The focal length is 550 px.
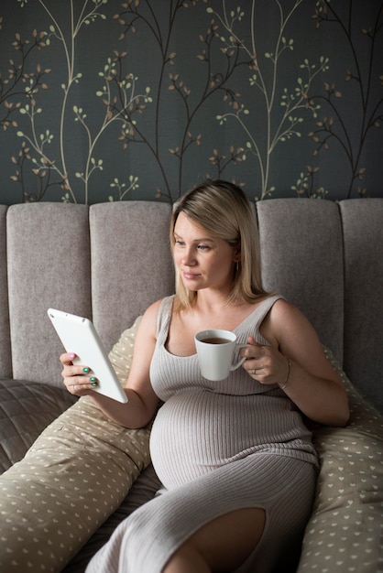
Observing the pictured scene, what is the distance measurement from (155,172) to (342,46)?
0.84 m

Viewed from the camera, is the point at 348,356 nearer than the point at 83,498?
No

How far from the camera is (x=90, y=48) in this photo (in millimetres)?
2078

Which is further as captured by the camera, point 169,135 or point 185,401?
point 169,135

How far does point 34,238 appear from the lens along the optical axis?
1.94 m

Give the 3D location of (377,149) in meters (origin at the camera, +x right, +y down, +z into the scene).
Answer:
(0.71, -0.53, 2.11)

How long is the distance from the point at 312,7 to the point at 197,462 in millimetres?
1674

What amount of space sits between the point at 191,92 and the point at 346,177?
2.24 feet

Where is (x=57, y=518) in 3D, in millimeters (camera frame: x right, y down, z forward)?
(-292, 505, 1191)

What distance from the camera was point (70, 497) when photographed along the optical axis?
1.27m

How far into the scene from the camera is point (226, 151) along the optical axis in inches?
83.8

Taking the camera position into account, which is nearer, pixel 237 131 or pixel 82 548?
pixel 82 548

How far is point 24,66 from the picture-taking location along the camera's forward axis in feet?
6.91

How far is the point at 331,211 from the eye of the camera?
1936 mm

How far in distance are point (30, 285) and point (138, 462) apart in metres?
0.79

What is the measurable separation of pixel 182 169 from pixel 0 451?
121cm

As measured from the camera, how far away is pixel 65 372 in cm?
130

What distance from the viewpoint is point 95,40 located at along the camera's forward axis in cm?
207

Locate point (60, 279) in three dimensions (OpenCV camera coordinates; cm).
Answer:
(-46, -2, 194)

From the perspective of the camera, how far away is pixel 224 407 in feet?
4.45

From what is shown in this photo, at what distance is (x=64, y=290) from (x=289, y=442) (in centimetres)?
99
